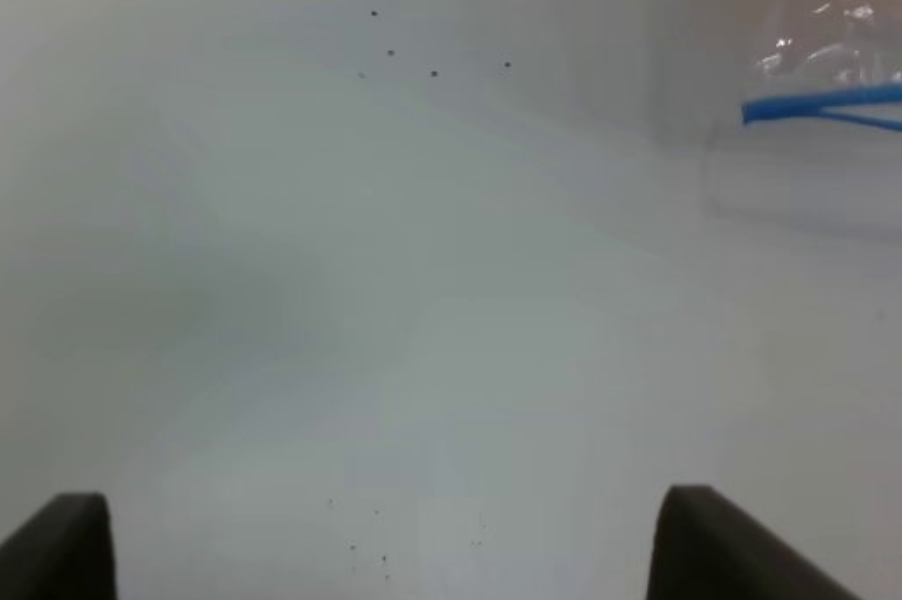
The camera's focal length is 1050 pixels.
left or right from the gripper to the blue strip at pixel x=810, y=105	right
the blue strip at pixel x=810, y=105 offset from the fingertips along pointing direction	34.5 centimeters
